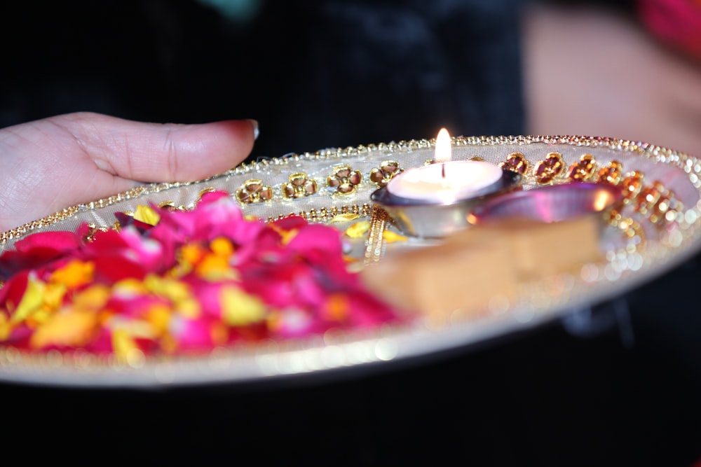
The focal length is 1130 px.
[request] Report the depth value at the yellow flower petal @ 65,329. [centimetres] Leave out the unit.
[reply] 31.6
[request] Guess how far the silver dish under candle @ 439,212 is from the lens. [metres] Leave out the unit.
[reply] 0.365
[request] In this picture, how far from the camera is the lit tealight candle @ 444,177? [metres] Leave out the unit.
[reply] 0.378
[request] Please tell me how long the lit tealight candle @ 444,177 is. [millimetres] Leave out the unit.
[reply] 38
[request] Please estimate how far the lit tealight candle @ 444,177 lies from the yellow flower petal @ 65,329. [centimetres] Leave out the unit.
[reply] 13.5
